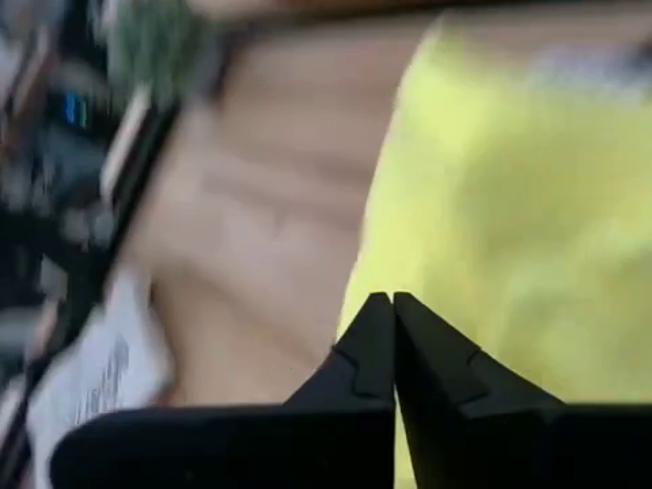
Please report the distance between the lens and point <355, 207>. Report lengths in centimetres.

About 38.3 centimetres from the camera.

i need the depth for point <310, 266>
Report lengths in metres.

Roughly 0.397 metres.

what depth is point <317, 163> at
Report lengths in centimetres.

About 43.3 centimetres.

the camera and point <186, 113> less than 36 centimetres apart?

no

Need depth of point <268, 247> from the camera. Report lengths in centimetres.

I'd estimate 44.4 centimetres.

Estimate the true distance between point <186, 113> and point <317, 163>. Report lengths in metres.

They're about 0.316 metres apart.

